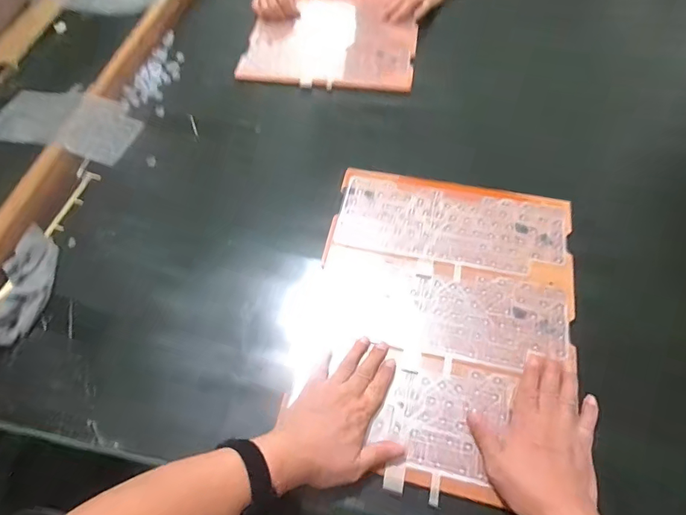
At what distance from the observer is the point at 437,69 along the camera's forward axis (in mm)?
1173

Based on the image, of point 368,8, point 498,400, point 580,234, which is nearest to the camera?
point 498,400

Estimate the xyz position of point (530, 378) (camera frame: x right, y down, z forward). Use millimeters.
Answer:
(204, 130, 501)

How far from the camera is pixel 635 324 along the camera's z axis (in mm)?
1041

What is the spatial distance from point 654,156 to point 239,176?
954 millimetres

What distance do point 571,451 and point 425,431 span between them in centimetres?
13.9

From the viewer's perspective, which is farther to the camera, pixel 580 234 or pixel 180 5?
pixel 580 234

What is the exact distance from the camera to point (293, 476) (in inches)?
16.61

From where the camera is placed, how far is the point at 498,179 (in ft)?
4.055

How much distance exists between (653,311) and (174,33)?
46.36 inches

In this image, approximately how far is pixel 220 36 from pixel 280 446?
739 mm

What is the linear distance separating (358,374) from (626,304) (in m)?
0.847

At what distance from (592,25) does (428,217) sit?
0.843 m

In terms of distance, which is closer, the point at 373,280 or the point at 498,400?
the point at 498,400

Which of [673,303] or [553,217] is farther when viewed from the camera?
[673,303]

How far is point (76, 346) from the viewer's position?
0.562 meters

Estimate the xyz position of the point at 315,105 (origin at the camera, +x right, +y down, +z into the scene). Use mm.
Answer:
(-47, -262, 742)

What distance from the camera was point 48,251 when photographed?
0.610 meters

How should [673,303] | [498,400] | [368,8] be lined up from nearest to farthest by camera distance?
[498,400] < [368,8] < [673,303]

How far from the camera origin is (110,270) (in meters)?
0.613

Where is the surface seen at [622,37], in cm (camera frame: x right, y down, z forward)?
(67.8, -53.6, 106.4)

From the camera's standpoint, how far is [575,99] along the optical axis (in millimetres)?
1127

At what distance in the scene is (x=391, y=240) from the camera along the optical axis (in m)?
0.601
